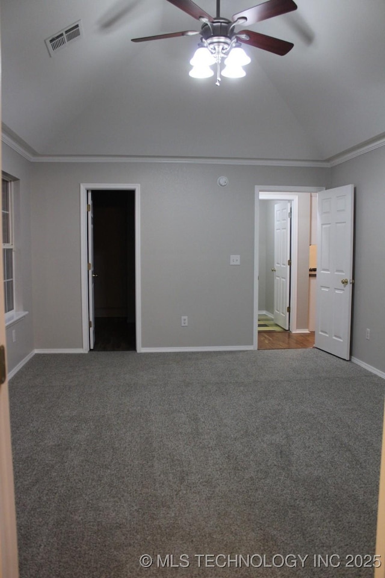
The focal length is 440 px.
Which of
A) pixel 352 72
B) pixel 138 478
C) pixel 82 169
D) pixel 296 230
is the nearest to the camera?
pixel 138 478

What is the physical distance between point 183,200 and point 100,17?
2.45 meters

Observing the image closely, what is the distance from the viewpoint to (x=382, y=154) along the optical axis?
4.42m

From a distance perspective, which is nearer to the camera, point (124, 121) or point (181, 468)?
point (181, 468)

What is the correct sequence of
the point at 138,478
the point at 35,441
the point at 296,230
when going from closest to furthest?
the point at 138,478 < the point at 35,441 < the point at 296,230

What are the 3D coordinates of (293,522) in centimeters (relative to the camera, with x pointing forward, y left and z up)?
(214, -50, -115)

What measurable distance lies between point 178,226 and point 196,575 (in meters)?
4.15

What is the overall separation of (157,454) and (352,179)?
3.86 m

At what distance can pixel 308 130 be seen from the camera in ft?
16.6

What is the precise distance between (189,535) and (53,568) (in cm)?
61

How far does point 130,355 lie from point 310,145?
3370 millimetres

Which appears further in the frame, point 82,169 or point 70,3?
point 82,169

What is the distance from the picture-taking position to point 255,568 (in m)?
1.87

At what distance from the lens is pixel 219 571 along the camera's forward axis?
1.85 metres

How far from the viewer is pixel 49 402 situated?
149 inches

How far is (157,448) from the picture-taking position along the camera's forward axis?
2926 mm

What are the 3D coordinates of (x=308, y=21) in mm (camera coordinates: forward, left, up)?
(3422, -909, 2099)

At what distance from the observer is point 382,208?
4453 mm

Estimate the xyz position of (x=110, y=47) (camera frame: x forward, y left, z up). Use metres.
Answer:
(3.81, 0.72, 2.10)

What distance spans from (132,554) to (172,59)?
4.09 m

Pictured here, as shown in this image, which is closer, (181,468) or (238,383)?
(181,468)

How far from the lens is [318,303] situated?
5645mm

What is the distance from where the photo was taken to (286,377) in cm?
450
